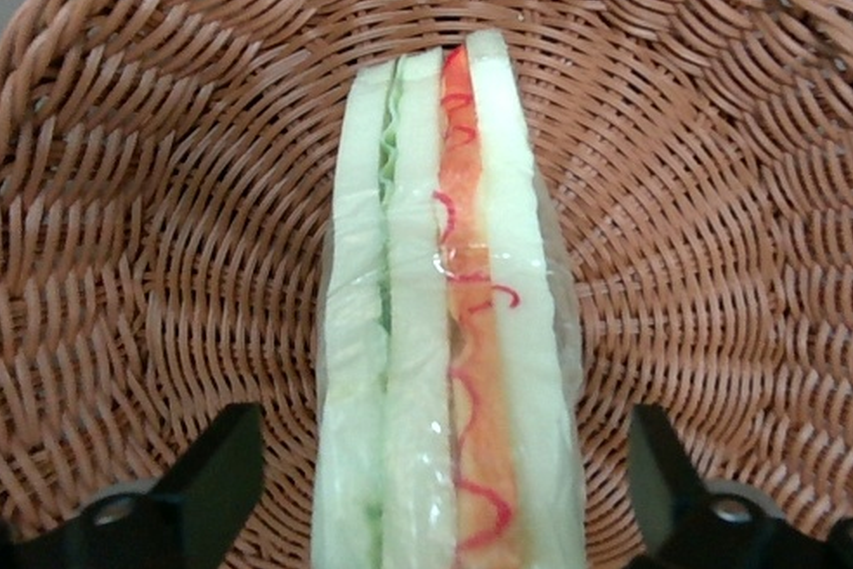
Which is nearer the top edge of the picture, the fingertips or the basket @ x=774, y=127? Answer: The basket @ x=774, y=127.
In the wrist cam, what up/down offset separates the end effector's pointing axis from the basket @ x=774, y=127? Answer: 6.8 cm up.
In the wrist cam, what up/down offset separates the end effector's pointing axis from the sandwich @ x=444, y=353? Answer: 2.8 cm up.
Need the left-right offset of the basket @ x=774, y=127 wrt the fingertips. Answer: 9.7 cm right.
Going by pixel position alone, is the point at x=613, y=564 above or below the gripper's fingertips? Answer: Below.
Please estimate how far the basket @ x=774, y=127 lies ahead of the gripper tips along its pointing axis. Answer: 5.5 cm.
